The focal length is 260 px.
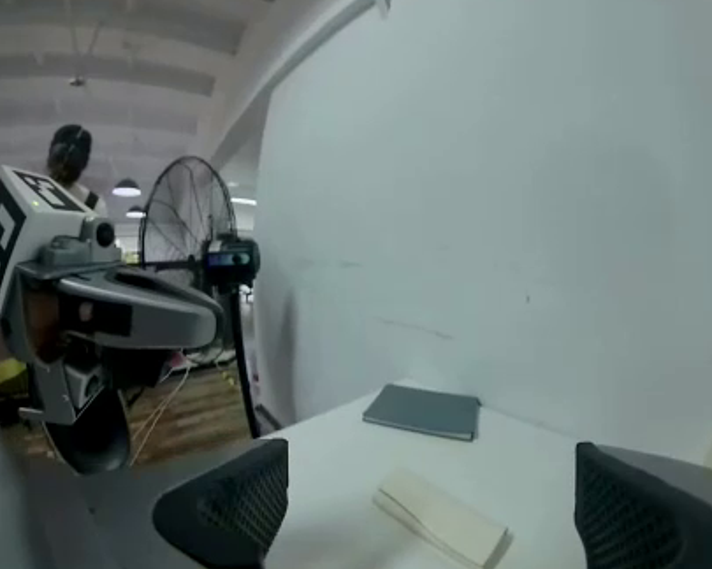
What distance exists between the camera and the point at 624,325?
0.301 meters

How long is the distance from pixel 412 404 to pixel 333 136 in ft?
3.190

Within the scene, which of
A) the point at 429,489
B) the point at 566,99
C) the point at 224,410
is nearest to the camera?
the point at 429,489

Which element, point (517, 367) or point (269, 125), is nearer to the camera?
point (517, 367)

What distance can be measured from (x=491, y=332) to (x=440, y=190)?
0.363 m

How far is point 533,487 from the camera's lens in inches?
10.56

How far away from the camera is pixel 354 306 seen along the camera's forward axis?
0.872 m

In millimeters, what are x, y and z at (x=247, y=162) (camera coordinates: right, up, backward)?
(-1159, 1258, -2705)

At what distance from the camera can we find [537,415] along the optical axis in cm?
41.5

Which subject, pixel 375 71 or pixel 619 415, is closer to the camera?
pixel 619 415

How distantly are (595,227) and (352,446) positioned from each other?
0.588 metres

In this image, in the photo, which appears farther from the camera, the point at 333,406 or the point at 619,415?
the point at 333,406

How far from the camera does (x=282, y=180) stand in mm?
1338

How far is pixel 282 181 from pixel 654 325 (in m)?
1.486

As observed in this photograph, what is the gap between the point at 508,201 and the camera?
0.479 m

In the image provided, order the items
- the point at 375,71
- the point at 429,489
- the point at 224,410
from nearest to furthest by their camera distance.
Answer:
1. the point at 429,489
2. the point at 375,71
3. the point at 224,410

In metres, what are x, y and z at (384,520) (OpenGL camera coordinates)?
(0.019, -0.297, -0.263)

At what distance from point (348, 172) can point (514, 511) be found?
98.1 cm

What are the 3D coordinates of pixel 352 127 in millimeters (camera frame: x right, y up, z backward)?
(-32, 556, -899)

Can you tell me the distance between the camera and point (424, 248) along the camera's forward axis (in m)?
0.649

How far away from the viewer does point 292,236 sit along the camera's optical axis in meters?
1.222

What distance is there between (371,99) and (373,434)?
38.57 inches

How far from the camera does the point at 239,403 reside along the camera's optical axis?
197.7cm
